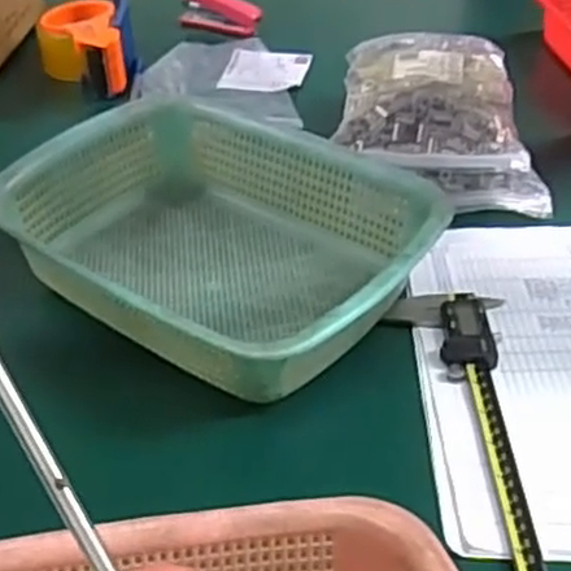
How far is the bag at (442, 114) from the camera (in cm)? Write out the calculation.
Endpoints: (350, 51), (551, 218)
Physical size: about 22.5 cm
Size in the image = sqrt((551 - 350)^2 + (218 - 51)^2) = 261 px
Focal length: about 890 px
Distance = focal length * physical size / size in the image = 890 * 22.5 / 261 = 76.7 cm
